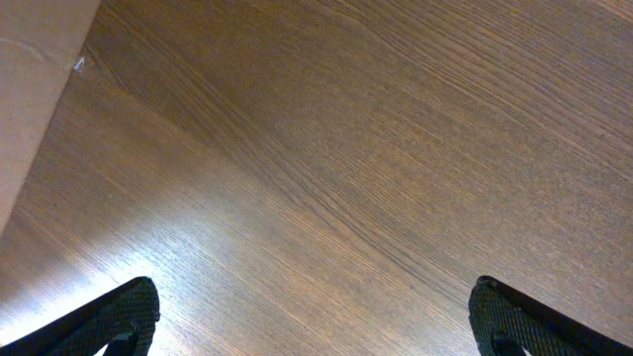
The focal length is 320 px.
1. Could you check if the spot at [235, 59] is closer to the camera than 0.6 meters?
yes
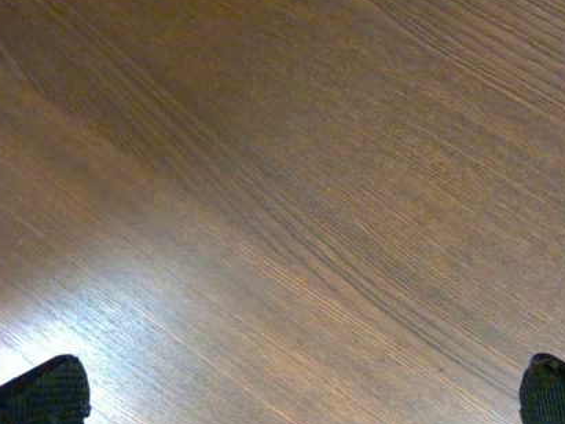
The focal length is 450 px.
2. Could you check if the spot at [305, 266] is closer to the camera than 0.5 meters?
yes
